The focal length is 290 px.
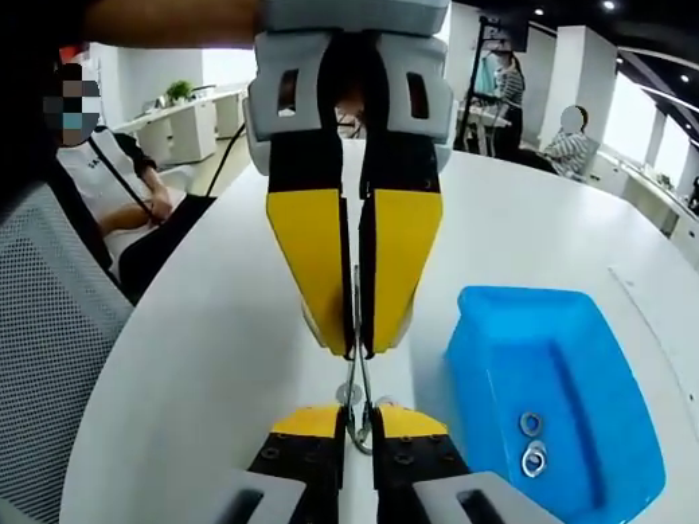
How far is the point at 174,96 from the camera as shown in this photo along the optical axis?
255.5cm

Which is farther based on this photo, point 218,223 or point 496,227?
point 496,227

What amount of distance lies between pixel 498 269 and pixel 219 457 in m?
0.29

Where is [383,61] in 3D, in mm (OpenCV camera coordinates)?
(12, -79, 91)

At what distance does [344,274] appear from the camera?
0.249 feet

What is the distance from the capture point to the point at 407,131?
85 mm

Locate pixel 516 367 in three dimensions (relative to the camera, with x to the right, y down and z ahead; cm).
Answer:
(12.3, 7.7, 17.2)

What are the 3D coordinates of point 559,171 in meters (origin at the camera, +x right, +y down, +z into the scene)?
(1.467, -0.670, 1.527)

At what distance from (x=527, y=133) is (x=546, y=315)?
4333 millimetres

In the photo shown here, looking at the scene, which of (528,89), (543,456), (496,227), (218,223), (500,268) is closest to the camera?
(543,456)

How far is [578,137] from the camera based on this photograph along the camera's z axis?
1445mm

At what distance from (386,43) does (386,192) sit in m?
0.07

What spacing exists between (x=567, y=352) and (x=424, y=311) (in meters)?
0.13

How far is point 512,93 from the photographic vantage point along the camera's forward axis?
1469 mm

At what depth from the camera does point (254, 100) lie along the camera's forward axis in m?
0.09

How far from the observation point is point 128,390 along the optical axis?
0.14 m

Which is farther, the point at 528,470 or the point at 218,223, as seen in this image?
the point at 218,223

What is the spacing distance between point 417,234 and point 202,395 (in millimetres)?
165

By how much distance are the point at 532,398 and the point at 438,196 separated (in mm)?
168

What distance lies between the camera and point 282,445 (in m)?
0.07

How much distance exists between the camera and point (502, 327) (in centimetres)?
17.9

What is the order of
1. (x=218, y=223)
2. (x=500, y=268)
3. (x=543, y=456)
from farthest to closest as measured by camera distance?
(x=218, y=223), (x=500, y=268), (x=543, y=456)

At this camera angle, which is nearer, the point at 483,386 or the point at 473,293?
the point at 483,386
